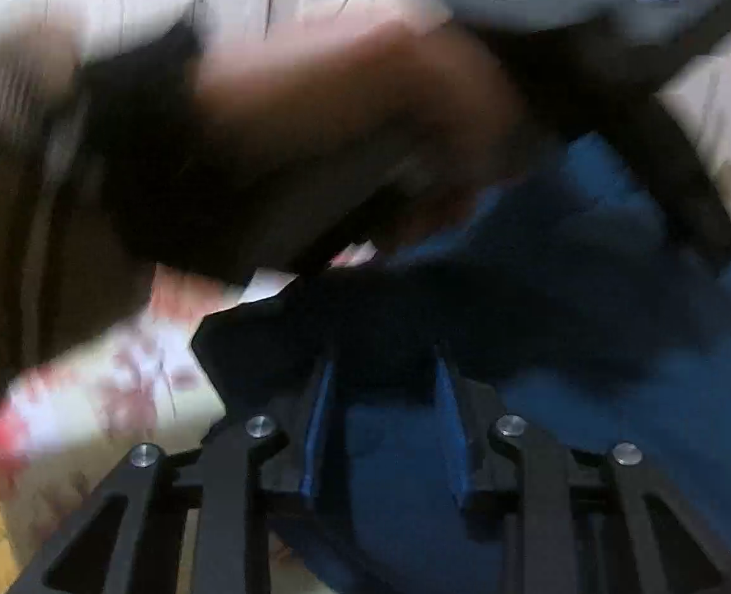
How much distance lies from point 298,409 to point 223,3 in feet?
7.492

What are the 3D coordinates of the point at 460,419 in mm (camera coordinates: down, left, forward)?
(28, -21, 85)

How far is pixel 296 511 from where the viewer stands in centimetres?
7.0

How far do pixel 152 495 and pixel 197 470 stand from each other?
0.52 inches

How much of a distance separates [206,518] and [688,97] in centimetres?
120.5

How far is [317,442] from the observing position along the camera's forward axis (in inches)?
3.19

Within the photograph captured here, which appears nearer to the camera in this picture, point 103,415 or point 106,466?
point 106,466

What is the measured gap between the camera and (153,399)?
0.699 ft

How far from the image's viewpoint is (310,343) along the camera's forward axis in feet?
0.409

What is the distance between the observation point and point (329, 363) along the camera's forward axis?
0.346ft

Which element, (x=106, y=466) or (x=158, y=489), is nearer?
(x=158, y=489)

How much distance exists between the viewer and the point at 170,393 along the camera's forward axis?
0.718ft

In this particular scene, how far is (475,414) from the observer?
87 mm

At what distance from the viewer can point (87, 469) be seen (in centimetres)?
16.3

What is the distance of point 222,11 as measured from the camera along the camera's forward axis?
158.4cm

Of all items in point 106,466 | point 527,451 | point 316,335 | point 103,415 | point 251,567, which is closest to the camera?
point 251,567

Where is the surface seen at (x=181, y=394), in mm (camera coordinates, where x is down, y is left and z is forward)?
(63, 114, 220)

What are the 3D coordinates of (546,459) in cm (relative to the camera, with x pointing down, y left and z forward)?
(3.3, -3.5, 6.7)

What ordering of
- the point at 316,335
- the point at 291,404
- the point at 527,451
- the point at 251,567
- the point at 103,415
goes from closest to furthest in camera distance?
the point at 251,567 → the point at 527,451 → the point at 291,404 → the point at 316,335 → the point at 103,415

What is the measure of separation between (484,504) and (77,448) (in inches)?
8.84
